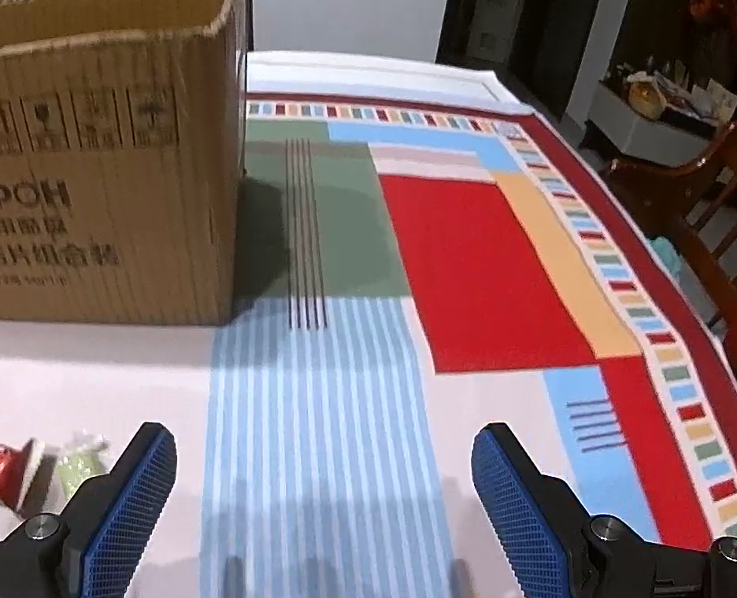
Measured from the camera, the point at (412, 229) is 32 centimeters away.
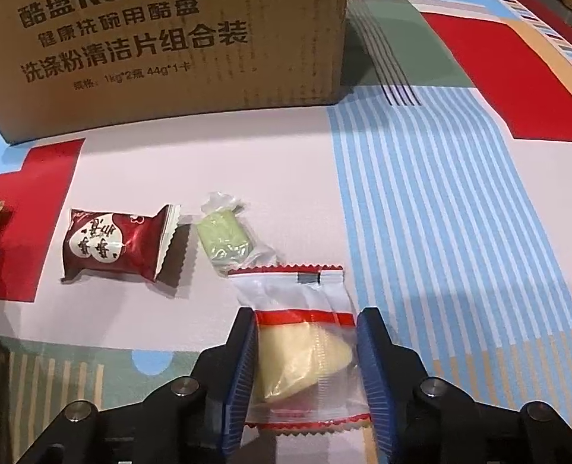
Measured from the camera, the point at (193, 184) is 17 centimeters away.
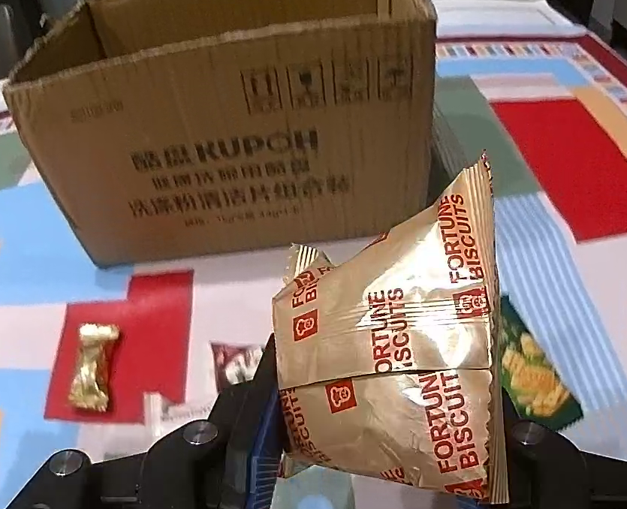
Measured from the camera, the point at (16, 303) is 30 centimeters away.
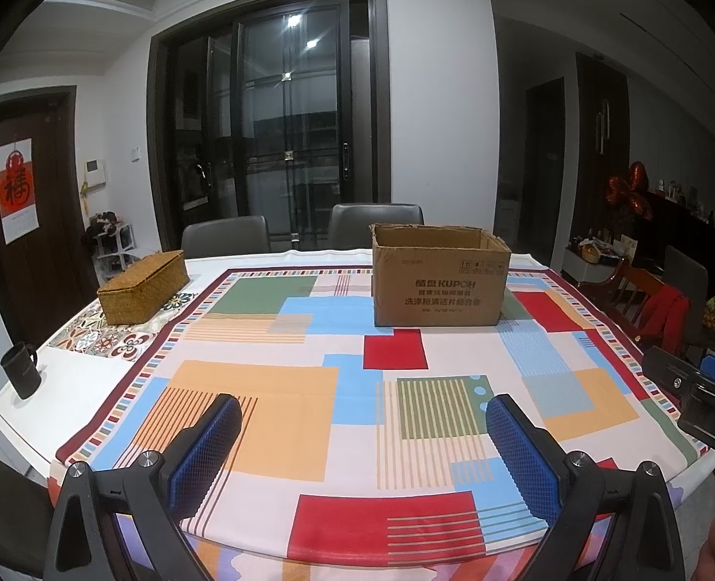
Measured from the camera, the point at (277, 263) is 86 centimeters away.
